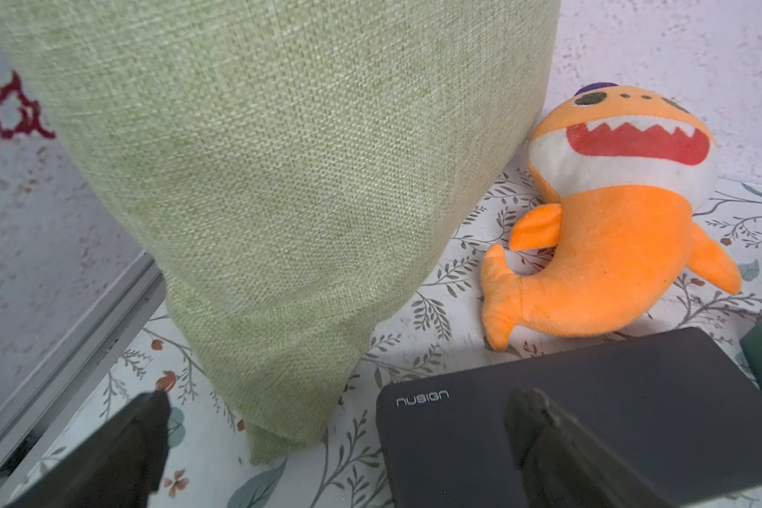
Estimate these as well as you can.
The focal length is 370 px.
Is the cushion at pixel (245, 100) still farther away than 0.064 meters along the line the tool tip is pointing? Write 1 for yes and 0 for no. 0
In which direction and by how much should the end effector translate sideways to align with the cushion at pixel (245, 100)? left: 0.030 meters
As viewed from the wrist camera, by how much is the cushion at pixel (245, 100) above or below the gripper's line? up: 0.063 meters
